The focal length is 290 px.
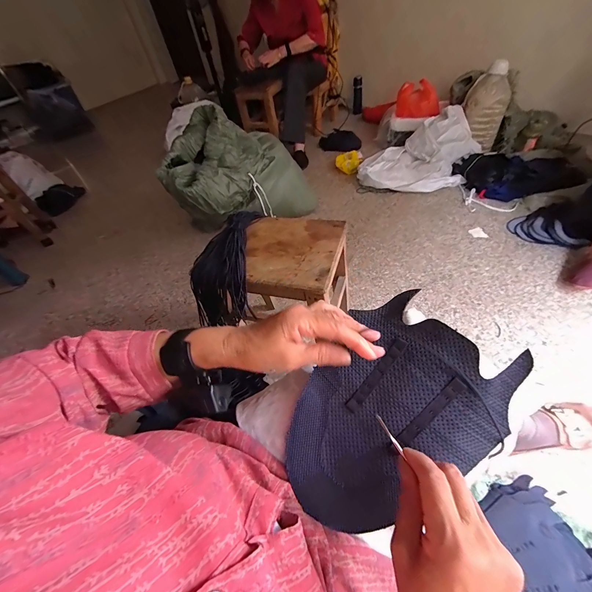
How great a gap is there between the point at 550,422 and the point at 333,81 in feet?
6.790

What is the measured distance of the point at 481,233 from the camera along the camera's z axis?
116.9 centimetres

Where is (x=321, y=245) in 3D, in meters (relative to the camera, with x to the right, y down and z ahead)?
(0.058, -0.113, 0.641)

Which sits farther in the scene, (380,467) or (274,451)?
(274,451)

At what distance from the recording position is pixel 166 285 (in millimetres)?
1211

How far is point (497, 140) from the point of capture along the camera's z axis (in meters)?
1.469

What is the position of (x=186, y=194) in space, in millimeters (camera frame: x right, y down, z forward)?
(-385, -355, 1010)

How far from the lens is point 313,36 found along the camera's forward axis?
156.8 cm

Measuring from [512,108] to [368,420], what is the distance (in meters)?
1.768

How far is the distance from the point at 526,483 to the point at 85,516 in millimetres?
836

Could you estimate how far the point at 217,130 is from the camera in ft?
3.539

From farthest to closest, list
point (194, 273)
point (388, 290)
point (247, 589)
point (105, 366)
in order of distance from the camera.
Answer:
point (388, 290) > point (194, 273) > point (105, 366) > point (247, 589)

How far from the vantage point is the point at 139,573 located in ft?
0.563

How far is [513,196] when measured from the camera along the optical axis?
1273mm

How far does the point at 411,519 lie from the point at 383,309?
0.202 m

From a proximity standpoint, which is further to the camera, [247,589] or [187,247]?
[187,247]

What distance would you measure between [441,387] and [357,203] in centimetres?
128.3

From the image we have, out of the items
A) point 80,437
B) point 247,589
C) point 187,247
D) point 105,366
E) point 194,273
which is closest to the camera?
point 247,589

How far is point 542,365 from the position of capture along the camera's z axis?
81.3 centimetres

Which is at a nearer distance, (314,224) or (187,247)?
(314,224)

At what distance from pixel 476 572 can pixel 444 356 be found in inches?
6.20

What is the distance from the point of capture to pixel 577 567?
0.543 m

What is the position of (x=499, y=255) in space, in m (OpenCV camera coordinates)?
(0.770, -0.152, 1.085)
